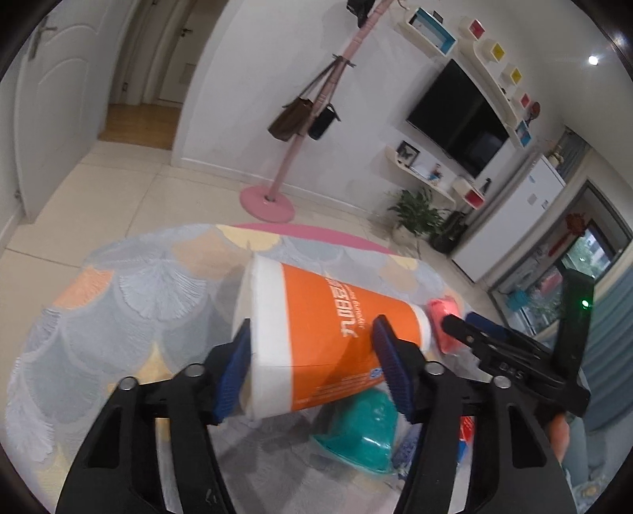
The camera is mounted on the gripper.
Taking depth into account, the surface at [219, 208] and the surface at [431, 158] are 165.4 cm apart.
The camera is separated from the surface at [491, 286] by 258.5 cm.
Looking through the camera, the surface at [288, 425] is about 12.3 cm away.
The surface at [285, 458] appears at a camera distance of 10.7 cm.
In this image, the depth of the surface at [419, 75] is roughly 116.8 cm.
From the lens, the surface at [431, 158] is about 172.5 cm away.
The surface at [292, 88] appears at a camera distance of 116.0 cm.
